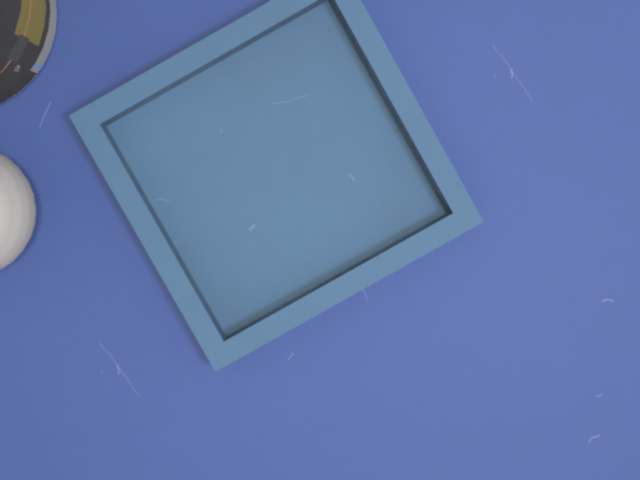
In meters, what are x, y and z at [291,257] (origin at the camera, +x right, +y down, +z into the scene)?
(-0.010, 0.006, 0.330)

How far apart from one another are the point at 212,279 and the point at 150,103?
6.3 centimetres

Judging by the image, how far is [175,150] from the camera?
329 millimetres

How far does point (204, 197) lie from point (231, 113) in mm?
30

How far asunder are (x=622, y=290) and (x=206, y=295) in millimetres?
142

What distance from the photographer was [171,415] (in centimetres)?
33.6

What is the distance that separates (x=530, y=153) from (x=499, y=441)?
0.099 m

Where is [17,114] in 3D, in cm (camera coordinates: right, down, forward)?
(-10.2, -4.3, 33.1)

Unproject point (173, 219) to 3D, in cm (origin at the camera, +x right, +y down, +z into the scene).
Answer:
(-4.9, -0.7, 33.0)

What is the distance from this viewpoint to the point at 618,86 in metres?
0.330

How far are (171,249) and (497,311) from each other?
0.368 feet

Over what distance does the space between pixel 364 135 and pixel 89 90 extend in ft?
0.309

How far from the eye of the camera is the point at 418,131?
0.318 metres

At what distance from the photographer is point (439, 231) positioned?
1.049ft

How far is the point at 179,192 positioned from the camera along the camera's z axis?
1.080ft

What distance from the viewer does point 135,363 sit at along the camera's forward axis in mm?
335

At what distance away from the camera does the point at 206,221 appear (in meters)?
0.330

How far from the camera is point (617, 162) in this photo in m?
0.332
